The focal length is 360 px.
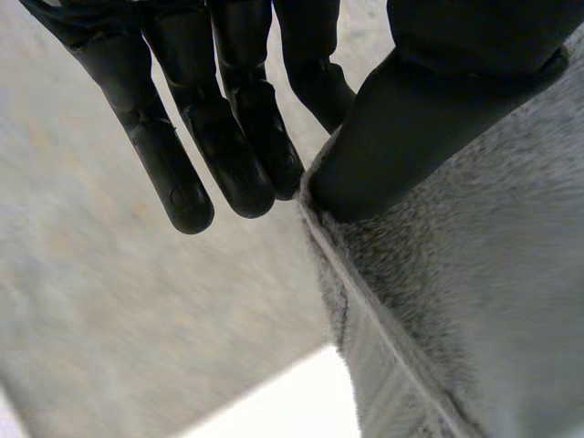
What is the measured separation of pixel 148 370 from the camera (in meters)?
0.646

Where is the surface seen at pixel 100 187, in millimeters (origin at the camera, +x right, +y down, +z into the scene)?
(-343, -62, 636)

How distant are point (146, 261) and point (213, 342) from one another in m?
0.198

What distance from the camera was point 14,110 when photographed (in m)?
0.605

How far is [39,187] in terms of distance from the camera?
61.2 centimetres

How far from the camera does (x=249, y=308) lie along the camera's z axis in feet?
2.288

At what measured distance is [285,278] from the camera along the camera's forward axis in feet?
2.356

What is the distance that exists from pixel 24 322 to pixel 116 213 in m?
0.234

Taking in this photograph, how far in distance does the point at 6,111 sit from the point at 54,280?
0.976ft

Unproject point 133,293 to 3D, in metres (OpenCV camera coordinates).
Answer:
(-0.288, 0.129, 0.645)

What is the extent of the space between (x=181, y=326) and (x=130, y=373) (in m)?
0.118

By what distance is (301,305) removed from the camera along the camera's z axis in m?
0.725

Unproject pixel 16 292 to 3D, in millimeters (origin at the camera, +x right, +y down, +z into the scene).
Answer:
(-466, 119, 599)

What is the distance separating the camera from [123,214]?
2.116 feet

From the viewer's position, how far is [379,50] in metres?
0.793

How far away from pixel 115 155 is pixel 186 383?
0.439 m

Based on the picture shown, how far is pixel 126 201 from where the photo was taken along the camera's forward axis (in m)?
0.647

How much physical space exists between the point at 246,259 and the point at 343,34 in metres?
0.526
